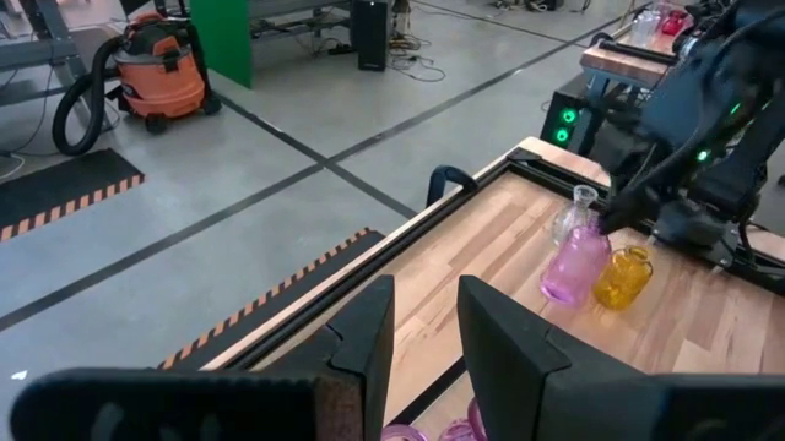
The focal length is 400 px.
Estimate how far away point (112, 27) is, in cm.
345.2
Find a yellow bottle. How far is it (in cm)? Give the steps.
Location: (628, 271)
Edges: (607, 306), (642, 249)
Span in pixels = √((642 - 607)² + (306 - 249)²) = 67 px
True span ≈ 10.0 cm
Depth = focal length · true span / span in pixels = 400 · 10.0 / 67 = 59.7 cm
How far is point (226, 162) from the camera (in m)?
2.39
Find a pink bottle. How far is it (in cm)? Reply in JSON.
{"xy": [573, 271], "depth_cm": 53.4}
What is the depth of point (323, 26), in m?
3.75
